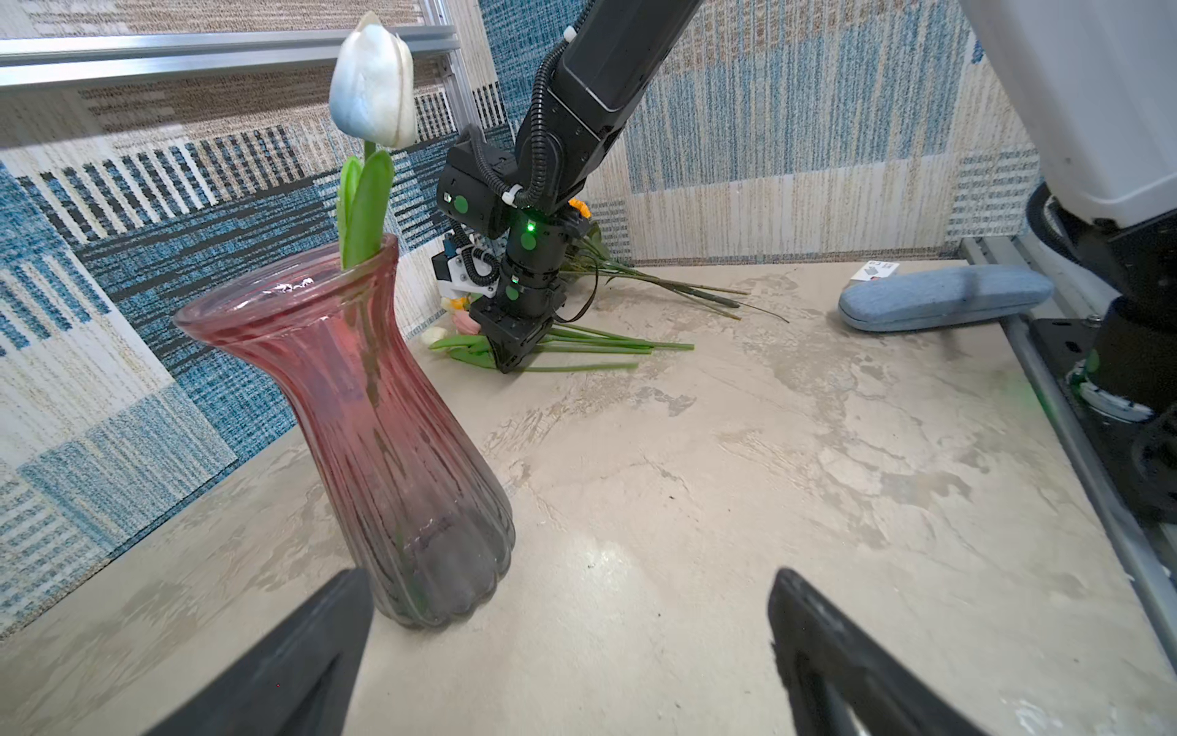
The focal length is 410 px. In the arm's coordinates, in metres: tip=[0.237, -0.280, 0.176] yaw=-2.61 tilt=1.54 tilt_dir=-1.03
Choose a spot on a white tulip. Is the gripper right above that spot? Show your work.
White tulip: at (369, 100)
Where the gripper would land: below the picture
Gap right in the picture ≈ -0.044 m
Gap up in the picture ≈ 0.116 m
Picture right, in the arm's axes = (cos(yaw), sin(yaw)) = (cos(-2.61), sin(-2.61)) = (-0.862, -0.507)
Picture up, in the arm's axes = (-sin(yaw), cos(yaw)) = (0.507, -0.862)
Move = gap right × picture right + gap up × picture up = -0.044 × (-0.862, -0.507) + 0.116 × (0.507, -0.862) = (0.097, -0.078) m
New position = tip + move = (0.237, -0.280) + (0.097, -0.078) = (0.334, -0.358) m
Length of the move = √(0.097² + (-0.078)²) = 0.124 m
Lined up (within 0.02 m)? 0.124 ≥ 0.02, so no
